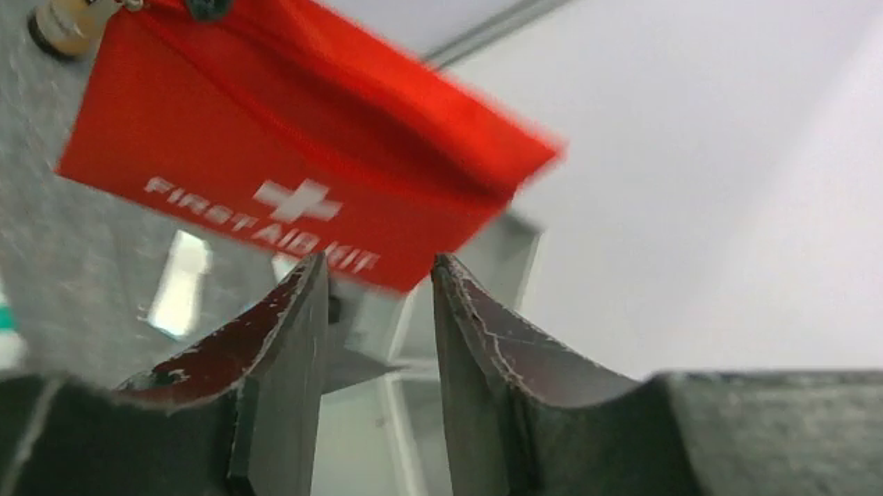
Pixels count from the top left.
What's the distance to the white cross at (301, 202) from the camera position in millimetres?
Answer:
270mm
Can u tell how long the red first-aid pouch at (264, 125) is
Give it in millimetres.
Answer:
174mm
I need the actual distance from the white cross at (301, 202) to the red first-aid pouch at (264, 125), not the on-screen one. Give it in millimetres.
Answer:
45mm
